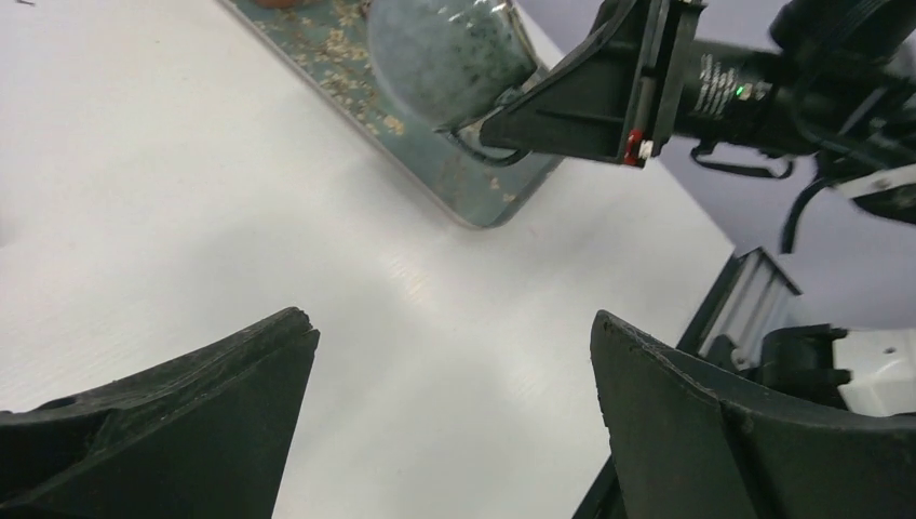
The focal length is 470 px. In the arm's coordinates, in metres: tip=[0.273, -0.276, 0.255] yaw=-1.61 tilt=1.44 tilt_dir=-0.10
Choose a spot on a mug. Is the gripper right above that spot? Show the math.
Mug: pixel (453, 60)
Spot straight below the gripper: (314, 440)
Offset right in the picture ≈ 0.006 m
Offset up in the picture ≈ 0.159 m
Picture right, in the arm's axes = (cos(yaw), sin(yaw)) = (cos(-1.61), sin(-1.61)) = (-0.039, -0.999)
Picture up, in the arm's axes = (-sin(yaw), cos(yaw)) = (0.999, -0.039)
Move = offset right * picture right + offset up * picture up = 0.006 * (-0.039, -0.999) + 0.159 * (0.999, -0.039) = (0.159, -0.012) m
Goal = tip + move = (0.273, -0.276) + (0.159, -0.012) = (0.432, -0.288) m
Length of the move = sqrt(0.159^2 + (-0.012)^2) = 0.159 m
Lined up (within 0.02 m)? 0.159 >= 0.02, so no
